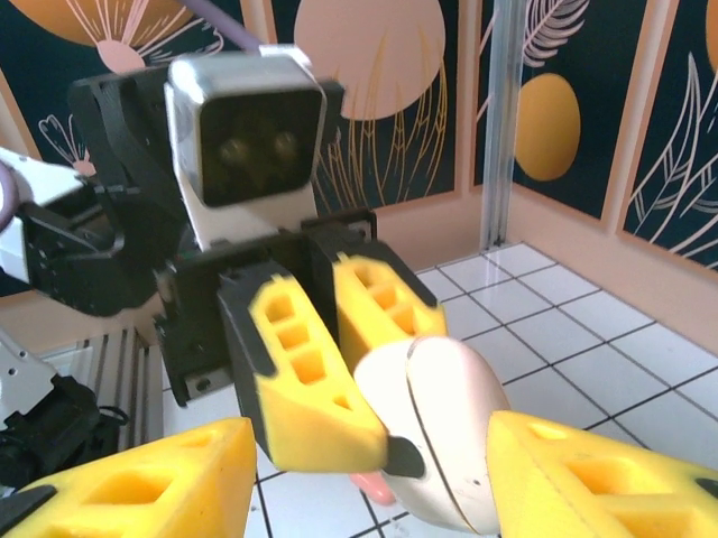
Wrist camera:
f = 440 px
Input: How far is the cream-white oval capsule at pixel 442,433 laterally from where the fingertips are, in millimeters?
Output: 18 mm to the right
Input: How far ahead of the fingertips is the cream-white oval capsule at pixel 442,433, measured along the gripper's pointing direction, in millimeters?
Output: 8 mm
